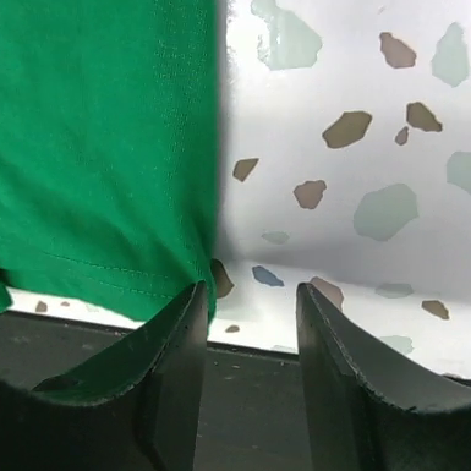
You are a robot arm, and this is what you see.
### Along the tool's pointing axis, how far past the tip is the green cloth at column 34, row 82?
1. 1.6 in 2. 0.6 in 3. 1.0 in 4. 0.3 in
1

### With respect to the gripper, is the green cloth located on the left or on the right?
1. left 2. right
1

